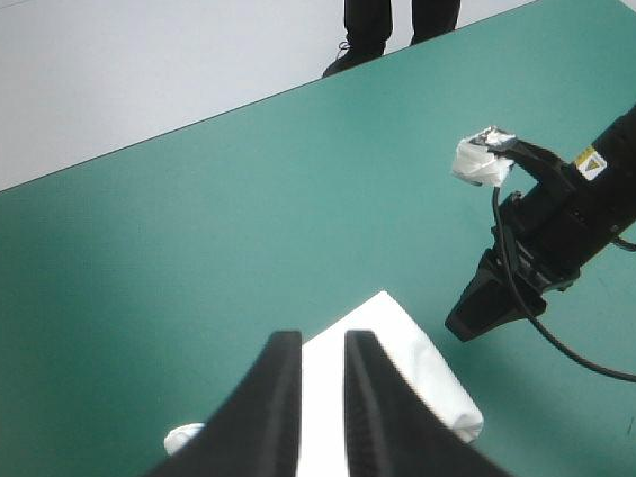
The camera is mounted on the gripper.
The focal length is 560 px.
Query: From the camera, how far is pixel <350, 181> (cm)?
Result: 63.2 cm
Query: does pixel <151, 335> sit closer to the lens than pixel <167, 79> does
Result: Yes
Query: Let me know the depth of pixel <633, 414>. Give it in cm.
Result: 49.2 cm
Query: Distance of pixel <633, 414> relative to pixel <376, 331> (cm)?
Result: 23.1 cm
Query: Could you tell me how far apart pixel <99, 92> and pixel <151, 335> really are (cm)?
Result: 153.3 cm
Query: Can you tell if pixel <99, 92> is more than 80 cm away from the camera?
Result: Yes
